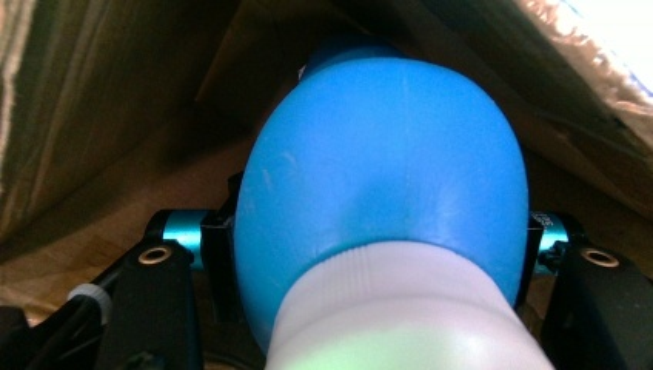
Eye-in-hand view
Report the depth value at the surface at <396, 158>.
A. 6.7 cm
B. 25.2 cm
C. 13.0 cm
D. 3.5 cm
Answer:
A. 6.7 cm
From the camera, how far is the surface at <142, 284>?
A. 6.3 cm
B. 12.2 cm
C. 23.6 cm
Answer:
A. 6.3 cm
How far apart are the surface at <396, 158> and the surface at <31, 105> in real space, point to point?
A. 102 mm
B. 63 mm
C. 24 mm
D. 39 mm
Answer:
B. 63 mm
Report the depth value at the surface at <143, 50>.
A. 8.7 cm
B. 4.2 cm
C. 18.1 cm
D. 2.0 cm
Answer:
A. 8.7 cm
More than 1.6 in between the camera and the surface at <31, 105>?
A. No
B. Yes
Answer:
B. Yes
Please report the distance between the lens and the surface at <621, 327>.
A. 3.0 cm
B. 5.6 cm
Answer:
B. 5.6 cm
